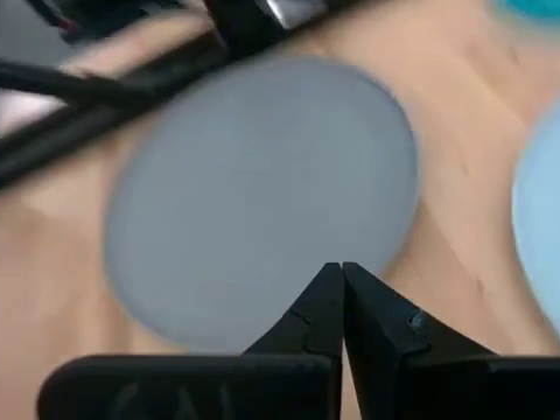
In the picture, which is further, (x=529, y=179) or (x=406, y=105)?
(x=406, y=105)

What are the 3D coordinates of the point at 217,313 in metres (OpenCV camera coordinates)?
(-0.043, 0.072, 0.267)

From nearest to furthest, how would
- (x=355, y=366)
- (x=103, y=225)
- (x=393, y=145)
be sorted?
(x=355, y=366)
(x=393, y=145)
(x=103, y=225)

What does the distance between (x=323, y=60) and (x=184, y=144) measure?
0.498 feet

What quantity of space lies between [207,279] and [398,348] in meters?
0.237

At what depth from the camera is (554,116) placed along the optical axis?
23.6cm

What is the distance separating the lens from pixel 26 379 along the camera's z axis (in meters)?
0.299

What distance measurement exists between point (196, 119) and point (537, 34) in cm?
29.9

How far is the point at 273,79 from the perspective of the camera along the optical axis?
36.1cm

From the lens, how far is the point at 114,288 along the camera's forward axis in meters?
0.307

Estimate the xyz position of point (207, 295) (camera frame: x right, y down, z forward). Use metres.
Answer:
(-0.052, 0.062, 0.276)

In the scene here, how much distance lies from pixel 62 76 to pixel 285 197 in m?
0.246

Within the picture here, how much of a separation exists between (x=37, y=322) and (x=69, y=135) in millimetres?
190

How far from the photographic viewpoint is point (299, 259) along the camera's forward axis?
265 millimetres

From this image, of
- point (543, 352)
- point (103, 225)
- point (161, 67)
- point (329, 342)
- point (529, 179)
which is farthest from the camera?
point (161, 67)

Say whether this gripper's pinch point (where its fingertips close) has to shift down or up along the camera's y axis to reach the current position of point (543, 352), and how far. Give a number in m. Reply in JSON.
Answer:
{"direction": "down", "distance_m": 0.056}

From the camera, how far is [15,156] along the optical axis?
1.372 feet

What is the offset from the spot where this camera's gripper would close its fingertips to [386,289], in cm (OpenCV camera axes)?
(0.7, -0.1, -2.4)

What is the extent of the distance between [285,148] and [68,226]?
219mm

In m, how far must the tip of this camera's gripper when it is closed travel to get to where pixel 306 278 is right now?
0.151

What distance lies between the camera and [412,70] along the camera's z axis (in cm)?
30.9

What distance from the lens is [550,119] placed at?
9.28 inches

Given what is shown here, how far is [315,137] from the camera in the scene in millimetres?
311

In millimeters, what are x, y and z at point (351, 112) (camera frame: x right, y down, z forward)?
(59, -80, 310)

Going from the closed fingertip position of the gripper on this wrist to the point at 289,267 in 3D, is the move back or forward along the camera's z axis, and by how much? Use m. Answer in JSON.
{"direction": "forward", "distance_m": 0.156}

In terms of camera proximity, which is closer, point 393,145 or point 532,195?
point 532,195

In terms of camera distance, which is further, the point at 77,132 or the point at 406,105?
the point at 77,132
